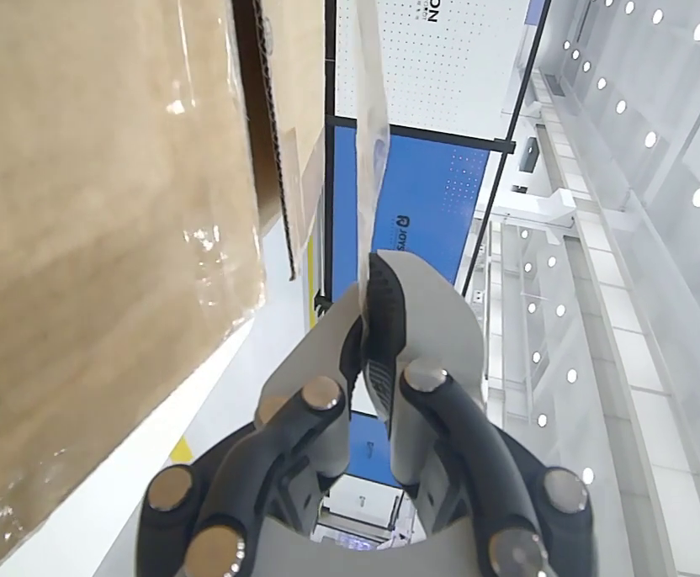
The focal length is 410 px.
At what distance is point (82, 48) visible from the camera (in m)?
0.079

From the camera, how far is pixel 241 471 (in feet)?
0.231

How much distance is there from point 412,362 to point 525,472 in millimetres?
28

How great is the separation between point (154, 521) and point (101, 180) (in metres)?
0.070

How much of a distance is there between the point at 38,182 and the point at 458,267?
2811 millimetres

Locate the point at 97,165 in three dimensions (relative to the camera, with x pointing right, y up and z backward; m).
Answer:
(-0.056, 0.027, -0.090)

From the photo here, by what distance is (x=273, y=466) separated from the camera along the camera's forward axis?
7.3 cm

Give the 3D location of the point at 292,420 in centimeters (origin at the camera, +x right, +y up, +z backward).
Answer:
(-1.1, -2.5, -8.0)

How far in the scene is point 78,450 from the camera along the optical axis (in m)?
0.107

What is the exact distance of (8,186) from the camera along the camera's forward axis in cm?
7.4

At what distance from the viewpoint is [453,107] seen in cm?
212.5

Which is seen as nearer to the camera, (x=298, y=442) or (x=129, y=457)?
(x=298, y=442)

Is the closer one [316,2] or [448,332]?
[448,332]

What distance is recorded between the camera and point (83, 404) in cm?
10.5

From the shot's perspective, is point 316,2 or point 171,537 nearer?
point 171,537

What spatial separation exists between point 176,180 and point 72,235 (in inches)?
1.22

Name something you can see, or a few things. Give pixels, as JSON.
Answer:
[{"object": "tape", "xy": [363, 97]}]

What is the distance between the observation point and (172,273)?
0.393 ft
